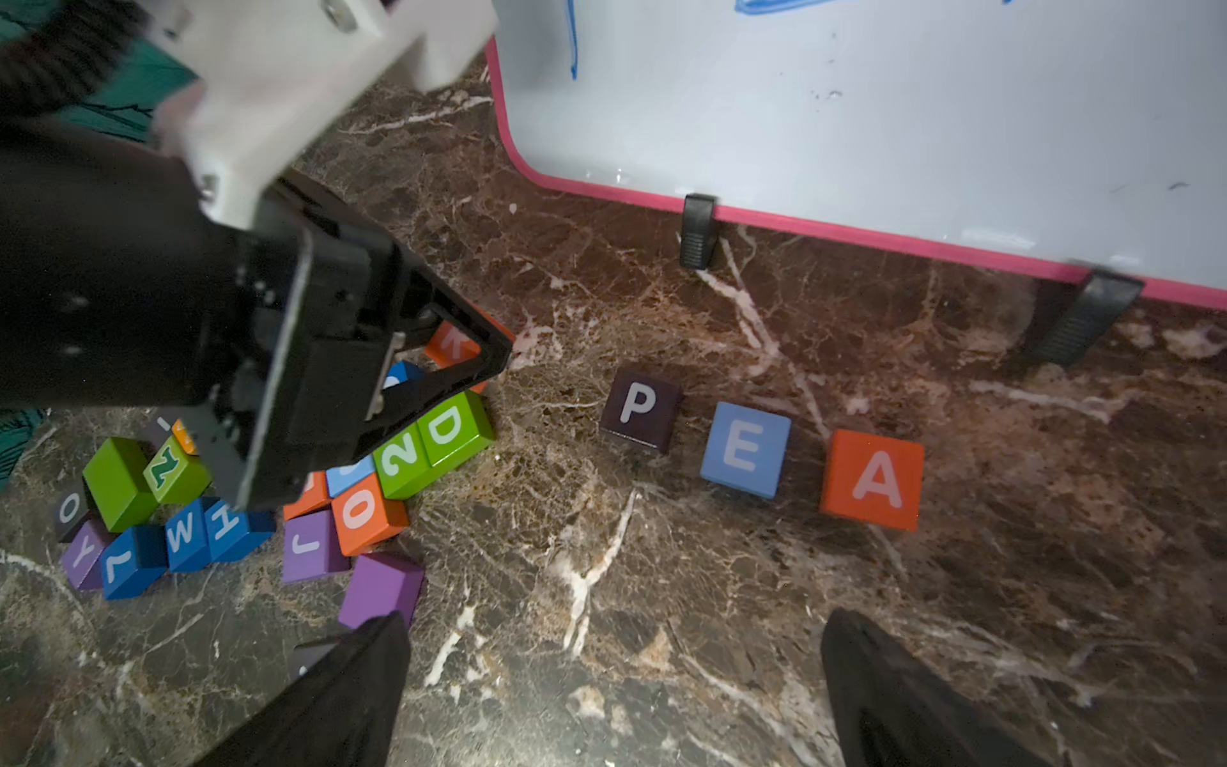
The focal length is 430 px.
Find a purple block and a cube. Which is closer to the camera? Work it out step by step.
Purple block: at (385, 584), depth ≈ 20.4 cm
Cube: at (121, 493), depth ≈ 27.6 cm
Compare the depths: 20.4 < 27.6
Closer: purple block
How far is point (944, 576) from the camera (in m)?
0.157
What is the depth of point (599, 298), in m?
0.228
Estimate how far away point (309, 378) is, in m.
0.098
